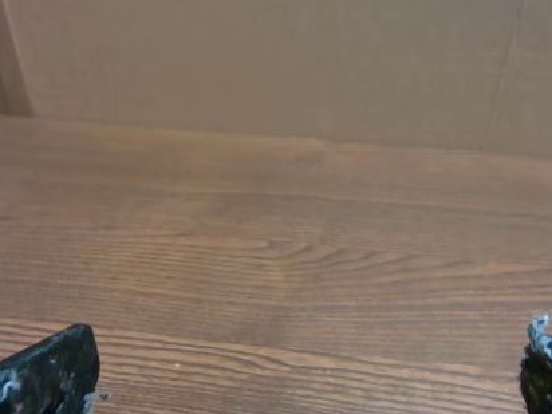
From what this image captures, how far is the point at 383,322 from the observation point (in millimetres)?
323

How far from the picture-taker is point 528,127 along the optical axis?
21.99 inches

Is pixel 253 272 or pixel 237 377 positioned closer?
pixel 237 377

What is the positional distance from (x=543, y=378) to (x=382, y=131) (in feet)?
1.791

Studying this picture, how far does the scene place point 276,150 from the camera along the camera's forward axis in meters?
0.584

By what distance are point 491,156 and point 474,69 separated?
0.118 m

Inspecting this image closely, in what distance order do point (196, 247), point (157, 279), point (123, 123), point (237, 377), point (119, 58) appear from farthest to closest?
point (123, 123) > point (119, 58) > point (196, 247) > point (157, 279) > point (237, 377)

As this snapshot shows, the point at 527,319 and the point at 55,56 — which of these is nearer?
the point at 527,319

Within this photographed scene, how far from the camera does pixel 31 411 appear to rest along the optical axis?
0.080 meters

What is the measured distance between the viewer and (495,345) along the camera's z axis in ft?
0.985

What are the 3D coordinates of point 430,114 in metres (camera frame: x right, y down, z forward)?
(0.212, -0.126, 0.575)

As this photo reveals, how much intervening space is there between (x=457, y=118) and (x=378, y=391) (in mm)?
422

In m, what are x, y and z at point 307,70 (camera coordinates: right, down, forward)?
(0.043, -0.183, 0.579)

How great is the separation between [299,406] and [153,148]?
423 millimetres

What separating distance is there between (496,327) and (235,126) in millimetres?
448

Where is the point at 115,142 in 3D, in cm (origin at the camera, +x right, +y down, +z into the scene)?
(-21.7, -8.8, 61.5)

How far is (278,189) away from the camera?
495 mm

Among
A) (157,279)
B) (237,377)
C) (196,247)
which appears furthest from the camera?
(196,247)

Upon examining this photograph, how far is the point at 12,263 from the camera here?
15.58 inches

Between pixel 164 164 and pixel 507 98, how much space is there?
45.2 centimetres

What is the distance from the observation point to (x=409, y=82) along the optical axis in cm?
55.9

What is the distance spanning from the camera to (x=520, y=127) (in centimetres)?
56.1

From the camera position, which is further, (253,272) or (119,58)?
(119,58)
